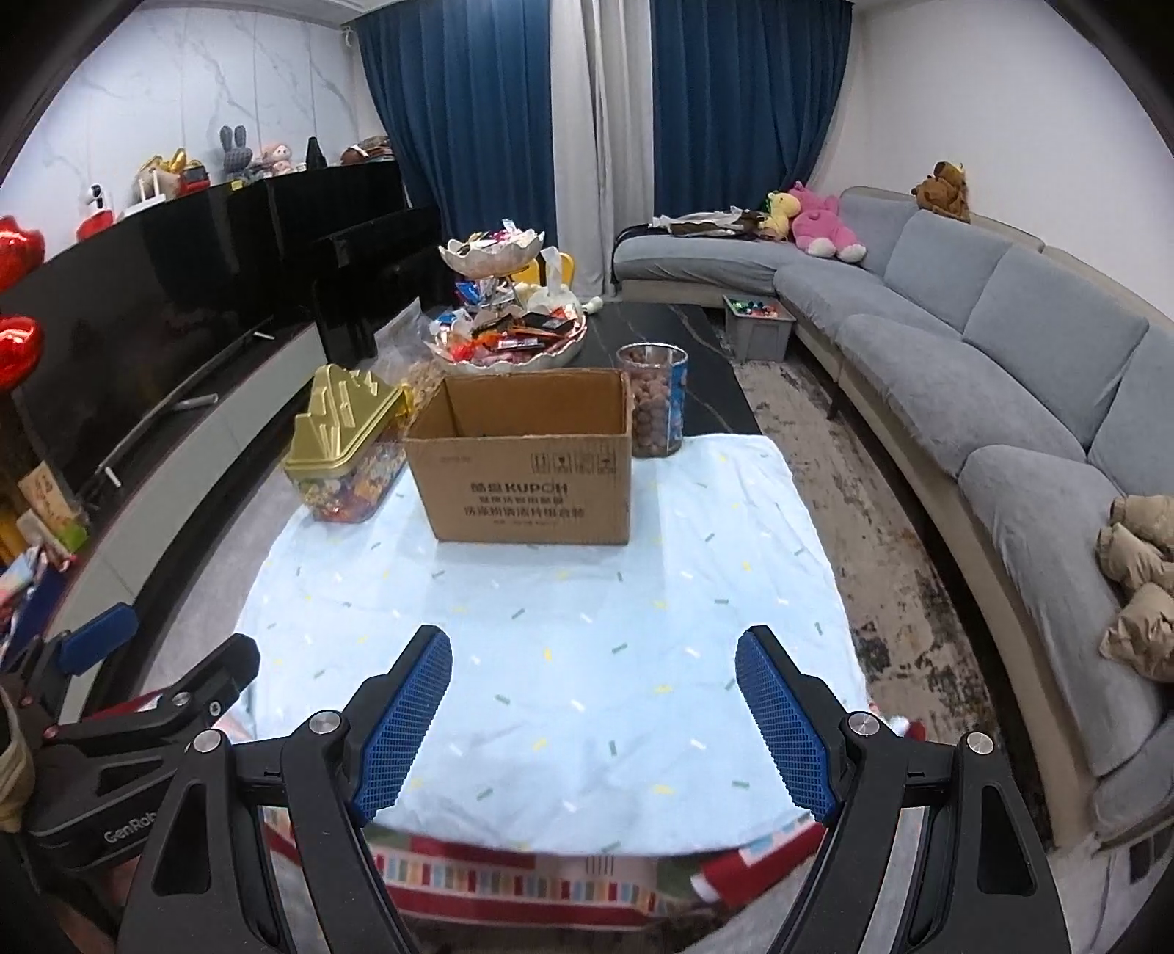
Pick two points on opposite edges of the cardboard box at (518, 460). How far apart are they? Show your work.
Actual span ≈ 20.4 cm
Edges: (518, 373), (518, 542)
Span in the image = 542 − 373 = 169 px
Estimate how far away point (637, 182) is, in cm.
219.8
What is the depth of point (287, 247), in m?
1.387
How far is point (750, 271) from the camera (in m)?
1.760
